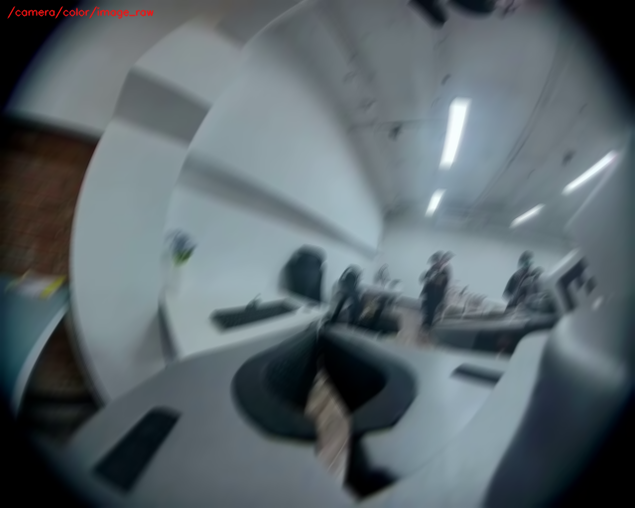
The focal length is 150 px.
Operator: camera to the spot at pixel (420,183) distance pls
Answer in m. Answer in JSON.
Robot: {"result_m": 2.95}
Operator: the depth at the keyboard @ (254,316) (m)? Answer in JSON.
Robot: {"result_m": 0.60}
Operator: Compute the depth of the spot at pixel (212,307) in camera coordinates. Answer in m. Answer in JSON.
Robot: {"result_m": 0.59}
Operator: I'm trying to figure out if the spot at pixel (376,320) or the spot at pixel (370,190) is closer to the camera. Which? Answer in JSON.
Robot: {"result": "spot at pixel (376,320)"}
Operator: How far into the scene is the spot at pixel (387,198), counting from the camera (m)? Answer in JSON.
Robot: {"result_m": 3.94}
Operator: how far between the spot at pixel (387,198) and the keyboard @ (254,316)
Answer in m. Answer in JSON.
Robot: {"result_m": 4.42}
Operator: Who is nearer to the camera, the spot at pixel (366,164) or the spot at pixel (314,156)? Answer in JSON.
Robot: {"result": "spot at pixel (314,156)"}
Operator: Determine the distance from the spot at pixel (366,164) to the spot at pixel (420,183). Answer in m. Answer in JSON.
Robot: {"result_m": 1.46}
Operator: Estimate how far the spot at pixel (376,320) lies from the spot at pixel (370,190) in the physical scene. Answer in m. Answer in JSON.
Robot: {"result_m": 2.73}
